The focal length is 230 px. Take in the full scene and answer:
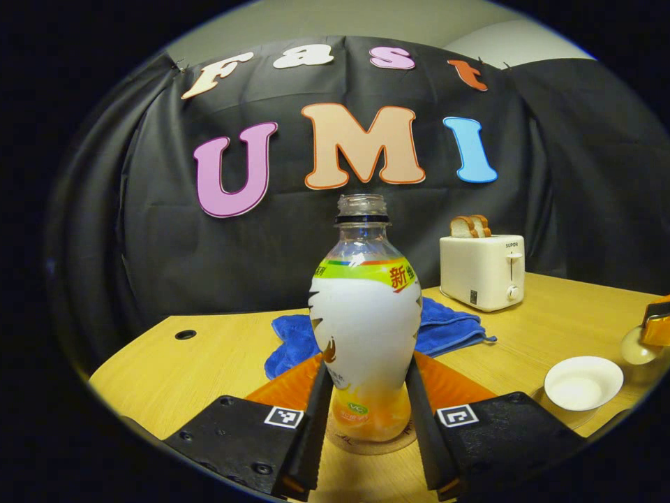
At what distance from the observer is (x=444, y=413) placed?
0.05 metres

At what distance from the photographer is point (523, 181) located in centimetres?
63.4

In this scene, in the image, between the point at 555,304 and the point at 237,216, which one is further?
the point at 237,216

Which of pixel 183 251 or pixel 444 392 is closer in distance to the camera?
pixel 444 392

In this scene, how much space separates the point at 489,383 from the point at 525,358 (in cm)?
7.4

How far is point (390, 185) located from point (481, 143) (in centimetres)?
47.7

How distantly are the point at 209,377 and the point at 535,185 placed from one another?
4.074 feet

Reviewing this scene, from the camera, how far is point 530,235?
65.9cm

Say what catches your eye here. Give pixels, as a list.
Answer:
- upright water bottle [366,328]
- coaster [370,444]

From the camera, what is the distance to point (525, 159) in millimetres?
629

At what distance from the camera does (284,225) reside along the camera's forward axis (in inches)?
21.99

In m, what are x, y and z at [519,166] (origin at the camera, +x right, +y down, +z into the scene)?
(0.745, -0.418, 0.627)

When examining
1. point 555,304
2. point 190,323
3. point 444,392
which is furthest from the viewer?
point 190,323

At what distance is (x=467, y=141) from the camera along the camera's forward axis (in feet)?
2.01

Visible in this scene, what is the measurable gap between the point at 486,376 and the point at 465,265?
286 mm

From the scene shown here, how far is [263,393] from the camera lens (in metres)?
0.09

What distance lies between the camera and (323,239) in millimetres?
575

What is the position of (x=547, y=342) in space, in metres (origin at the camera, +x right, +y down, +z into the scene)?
(0.294, 0.150, 0.181)
